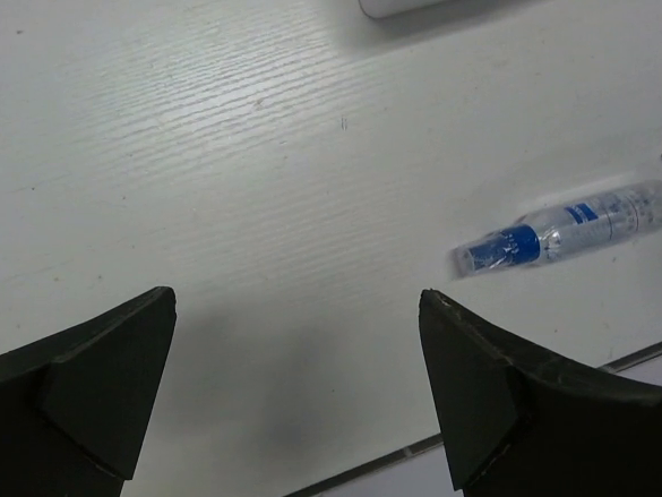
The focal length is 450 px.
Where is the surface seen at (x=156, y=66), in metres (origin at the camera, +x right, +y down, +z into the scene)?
(-0.092, -0.096, 0.230)

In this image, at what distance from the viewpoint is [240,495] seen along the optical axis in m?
0.27

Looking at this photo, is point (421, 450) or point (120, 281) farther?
point (421, 450)

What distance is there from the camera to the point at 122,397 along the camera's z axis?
10.8cm

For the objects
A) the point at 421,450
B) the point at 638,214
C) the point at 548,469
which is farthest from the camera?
the point at 421,450

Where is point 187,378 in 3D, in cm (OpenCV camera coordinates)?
(-8.3, 7.5, 25.2)

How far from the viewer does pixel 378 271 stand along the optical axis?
0.27 meters

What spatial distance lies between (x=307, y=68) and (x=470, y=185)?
118 mm

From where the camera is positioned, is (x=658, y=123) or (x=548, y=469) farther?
(x=658, y=123)

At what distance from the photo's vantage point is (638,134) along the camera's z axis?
11.46 inches

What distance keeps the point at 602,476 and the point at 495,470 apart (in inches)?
1.22

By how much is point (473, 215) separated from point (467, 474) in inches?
7.65

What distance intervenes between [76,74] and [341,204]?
0.512ft

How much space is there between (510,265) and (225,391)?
0.18 meters

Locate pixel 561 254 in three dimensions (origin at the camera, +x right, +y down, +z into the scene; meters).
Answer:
(0.133, 0.003, 0.260)

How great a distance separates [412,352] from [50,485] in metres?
0.22

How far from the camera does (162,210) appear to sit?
0.24 m

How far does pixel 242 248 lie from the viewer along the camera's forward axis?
0.25m

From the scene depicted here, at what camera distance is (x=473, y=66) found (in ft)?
0.87

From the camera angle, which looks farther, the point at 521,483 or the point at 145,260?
the point at 145,260

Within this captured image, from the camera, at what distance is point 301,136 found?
24.9 cm

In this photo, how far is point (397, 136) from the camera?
0.26 meters

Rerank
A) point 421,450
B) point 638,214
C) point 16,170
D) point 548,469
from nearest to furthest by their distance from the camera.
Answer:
point 548,469, point 16,170, point 638,214, point 421,450
